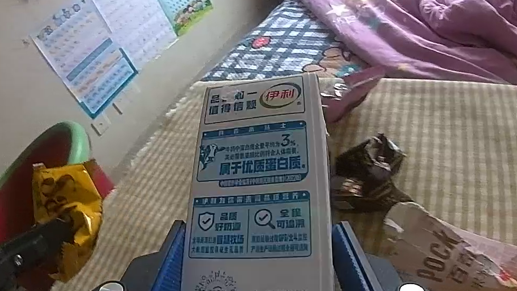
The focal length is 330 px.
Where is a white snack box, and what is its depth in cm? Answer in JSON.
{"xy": [257, 290], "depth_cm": 9.5}
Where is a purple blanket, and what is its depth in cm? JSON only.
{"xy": [451, 30], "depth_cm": 77.0}
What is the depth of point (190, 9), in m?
2.005
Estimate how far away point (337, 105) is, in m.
0.281
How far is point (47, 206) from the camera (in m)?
0.156
